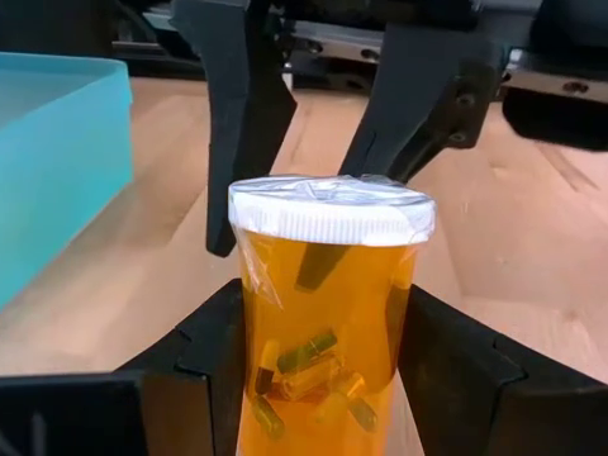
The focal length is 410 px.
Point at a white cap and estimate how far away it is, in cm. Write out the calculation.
Pixel: (341, 209)
Edges: (229, 210), (435, 210)
Apparent size = 435 - 229 = 206 px
Physical size ~ 4.2 cm
Depth = focal length * physical size / apparent size = 410 * 4.2 / 206 = 8.4 cm
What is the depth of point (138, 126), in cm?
35.3
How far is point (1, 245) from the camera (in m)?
0.172
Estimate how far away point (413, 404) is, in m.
0.090
